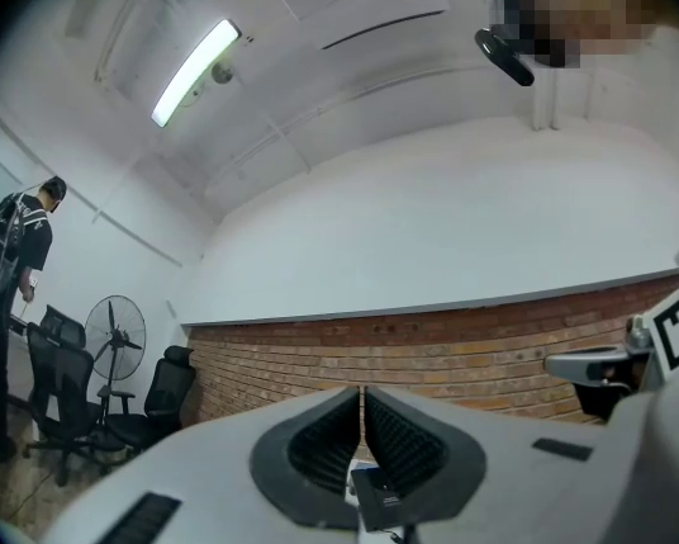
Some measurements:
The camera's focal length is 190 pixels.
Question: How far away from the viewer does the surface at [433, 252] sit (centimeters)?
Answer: 80.9

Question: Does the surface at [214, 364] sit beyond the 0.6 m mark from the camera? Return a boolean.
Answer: True

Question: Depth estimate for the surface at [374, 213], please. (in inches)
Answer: 44.5

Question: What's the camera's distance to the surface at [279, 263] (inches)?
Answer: 53.4

